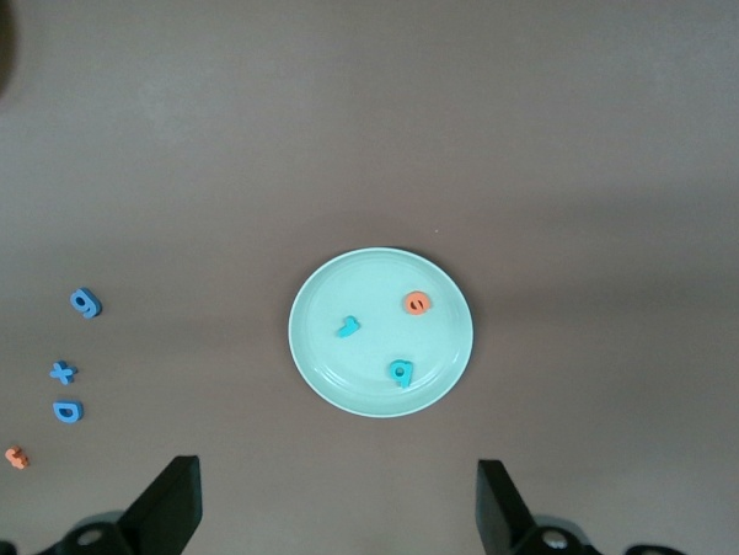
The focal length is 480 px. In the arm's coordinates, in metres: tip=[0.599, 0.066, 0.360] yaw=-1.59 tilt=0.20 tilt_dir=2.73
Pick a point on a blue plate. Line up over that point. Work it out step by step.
Blue plate: pixel (364, 283)
Where the gripper would land: (386, 255)
Error right in the image ~ -0.024 m
Error up in the image ~ -0.032 m
Image right, in the arm's axes = (cos(yaw), sin(yaw)) = (cos(-1.59), sin(-1.59)) = (-0.019, -1.000)
Image up, in the arm's axes = (-sin(yaw), cos(yaw)) = (1.000, -0.019)
Move = error right * image right + error up * image up = -0.024 * (-0.019, -1.000) + (-0.032) * (1.000, -0.019) = (-0.032, 0.025) m
Target = tip + move = (0.599, 0.066) + (-0.032, 0.025) = (0.567, 0.091) m
Distance to move = sqrt((-0.032)**2 + 0.025**2) = 0.041 m
Lined up before the move (within 0.02 m)? 0.041 >= 0.02, so no
